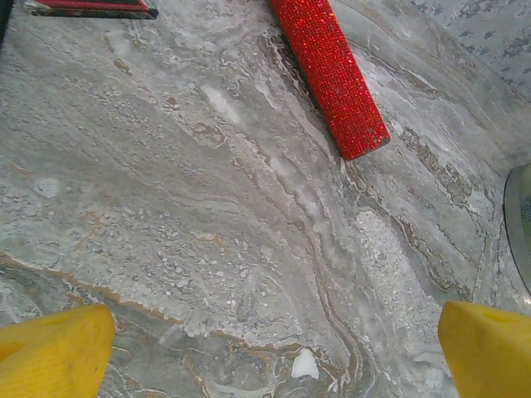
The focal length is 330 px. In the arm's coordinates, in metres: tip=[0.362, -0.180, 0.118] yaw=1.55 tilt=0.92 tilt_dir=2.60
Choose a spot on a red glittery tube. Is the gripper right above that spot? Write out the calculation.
Red glittery tube: pixel (310, 25)
Spot straight below the gripper: (172, 314)
Error right in the picture ≈ 0.072 m
Error up in the picture ≈ 0.201 m
Picture right, in the arm's axes = (cos(yaw), sin(yaw)) = (cos(1.55), sin(1.55)) = (0.021, 1.000)
Picture up, in the arm's axes = (-sin(yaw), cos(yaw)) = (-1.000, 0.021)
Move = error right × picture right + error up × picture up = 0.072 × (0.021, 1.000) + 0.201 × (-1.000, 0.021) = (-0.199, 0.076) m
Target = tip + move = (0.362, -0.180) + (-0.199, 0.076) = (0.163, -0.104) m
Length of the move = √((-0.199)² + 0.076²) = 0.213 m
Lined up (within 0.02 m)? 0.213 ≥ 0.02, so no
